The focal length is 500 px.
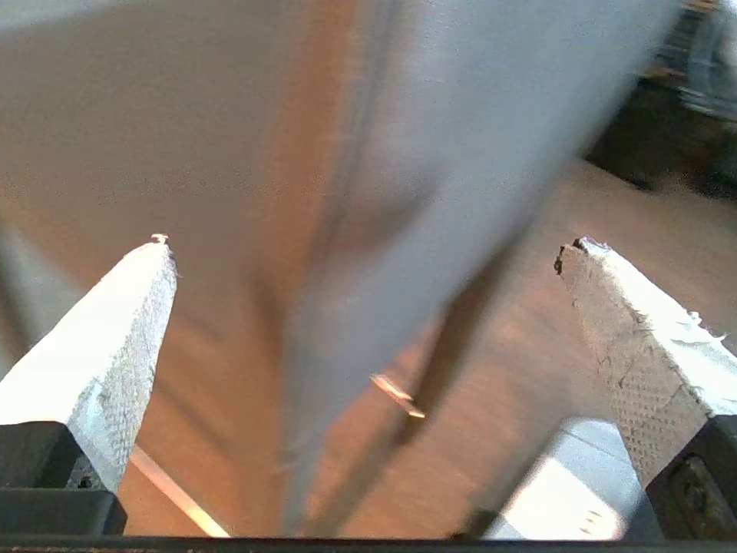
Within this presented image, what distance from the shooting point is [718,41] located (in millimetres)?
1347

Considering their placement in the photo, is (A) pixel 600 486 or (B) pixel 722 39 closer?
(A) pixel 600 486

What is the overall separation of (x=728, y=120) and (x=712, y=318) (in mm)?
552

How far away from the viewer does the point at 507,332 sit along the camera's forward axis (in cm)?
109.1

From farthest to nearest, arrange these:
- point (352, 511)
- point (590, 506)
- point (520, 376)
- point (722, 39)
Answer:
point (722, 39), point (520, 376), point (352, 511), point (590, 506)

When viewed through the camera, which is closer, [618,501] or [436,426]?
[618,501]

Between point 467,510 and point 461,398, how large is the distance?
20.6 cm

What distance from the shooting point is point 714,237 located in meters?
1.52

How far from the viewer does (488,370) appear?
100.2 centimetres

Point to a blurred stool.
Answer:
(432, 153)

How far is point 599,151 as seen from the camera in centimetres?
153.6

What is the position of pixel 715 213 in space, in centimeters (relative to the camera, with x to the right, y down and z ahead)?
(106.0, -19.4, 161.5)

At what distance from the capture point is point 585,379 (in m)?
1.04

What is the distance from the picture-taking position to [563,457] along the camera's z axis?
59.5 centimetres

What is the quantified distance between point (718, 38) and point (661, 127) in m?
0.24

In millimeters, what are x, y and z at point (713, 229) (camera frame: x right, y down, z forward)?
(1013, -139, 1549)

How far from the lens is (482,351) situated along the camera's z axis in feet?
3.38

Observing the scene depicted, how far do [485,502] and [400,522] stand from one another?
14.8 cm
